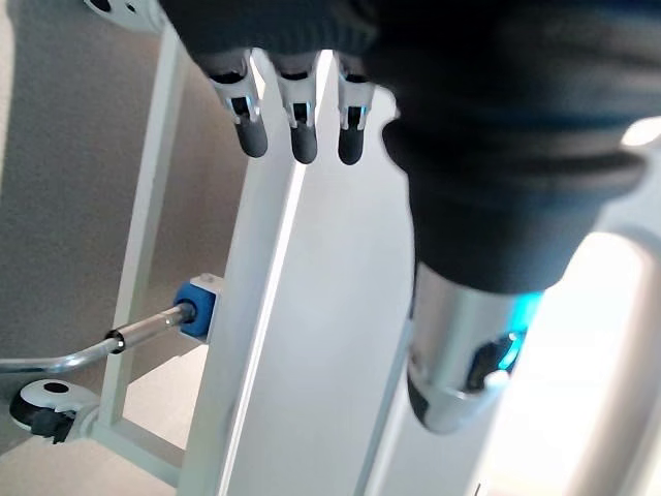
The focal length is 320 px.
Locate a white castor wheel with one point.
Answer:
(48, 405)

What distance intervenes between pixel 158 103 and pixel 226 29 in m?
0.501

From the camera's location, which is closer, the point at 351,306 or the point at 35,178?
the point at 351,306

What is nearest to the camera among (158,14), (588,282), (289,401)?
(588,282)

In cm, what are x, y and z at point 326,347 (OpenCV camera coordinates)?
(-0.8, 6.5, 25.3)

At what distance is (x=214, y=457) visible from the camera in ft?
1.022

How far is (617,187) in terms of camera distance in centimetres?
5.6

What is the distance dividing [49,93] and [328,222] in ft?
1.589

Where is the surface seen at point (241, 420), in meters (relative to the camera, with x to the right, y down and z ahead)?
(-0.081, 0.131, 0.273)

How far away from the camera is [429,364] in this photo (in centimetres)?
8.4

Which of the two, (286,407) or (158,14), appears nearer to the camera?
(286,407)

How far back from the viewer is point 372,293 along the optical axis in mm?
243

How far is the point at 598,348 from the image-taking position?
0.688 feet

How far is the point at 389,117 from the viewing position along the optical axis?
239 mm

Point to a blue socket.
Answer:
(199, 306)

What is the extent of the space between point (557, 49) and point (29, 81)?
24.26 inches

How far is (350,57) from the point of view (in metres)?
0.064

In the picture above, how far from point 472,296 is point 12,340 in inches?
25.86

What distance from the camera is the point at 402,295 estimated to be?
0.781ft
